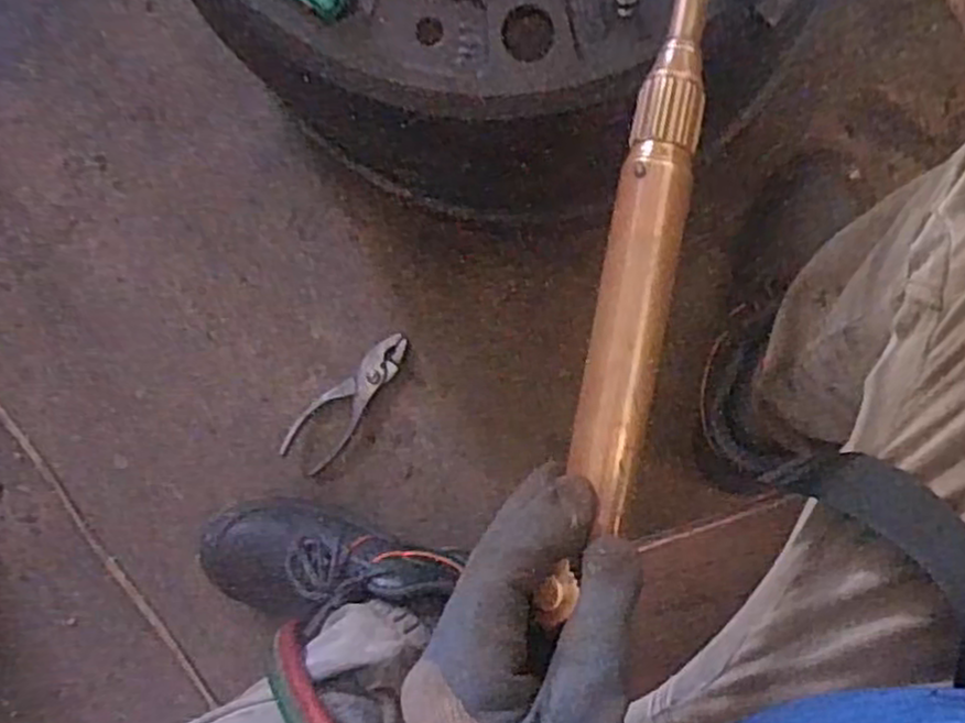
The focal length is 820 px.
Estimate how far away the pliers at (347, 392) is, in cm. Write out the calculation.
Edges: (408, 340), (305, 472)
True span across the line of sight ≈ 14.7 cm
Span in pixels = √((408 - 305)² + (472 - 340)²) = 167 px
Depth = focal length × true span / span in pixels = 820 × 14.7 / 167 = 72.2 cm
